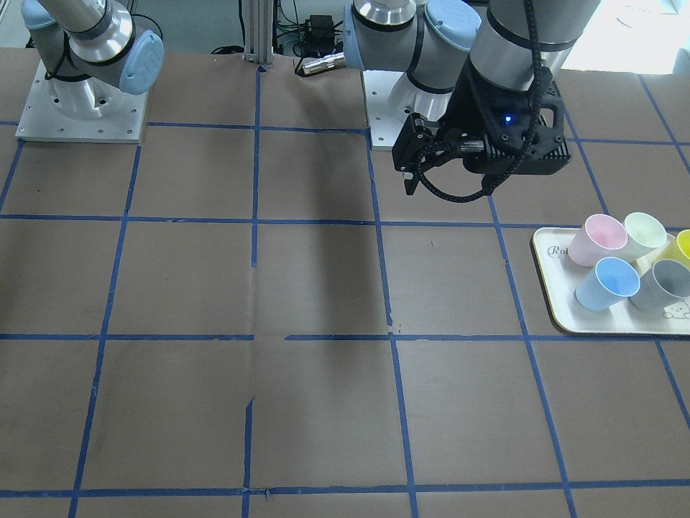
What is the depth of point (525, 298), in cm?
91.0
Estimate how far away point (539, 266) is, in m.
0.94
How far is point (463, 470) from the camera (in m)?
0.76
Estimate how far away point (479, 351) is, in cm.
86.0
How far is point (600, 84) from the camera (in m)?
1.22
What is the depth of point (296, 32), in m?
2.24
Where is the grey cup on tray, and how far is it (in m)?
(666, 281), 0.888 m
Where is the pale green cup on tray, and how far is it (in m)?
(644, 234), 0.938 m
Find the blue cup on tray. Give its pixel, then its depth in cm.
(612, 280), 89.5 cm
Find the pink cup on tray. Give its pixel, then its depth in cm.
(601, 234), 93.7 cm
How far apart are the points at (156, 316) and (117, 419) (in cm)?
17.7
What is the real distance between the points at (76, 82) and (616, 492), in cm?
118.6
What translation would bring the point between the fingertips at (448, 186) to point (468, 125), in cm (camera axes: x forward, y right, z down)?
-11.8, -1.7, -3.8
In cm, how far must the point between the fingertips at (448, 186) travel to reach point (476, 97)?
15.7
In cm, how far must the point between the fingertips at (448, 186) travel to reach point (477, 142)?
17.2
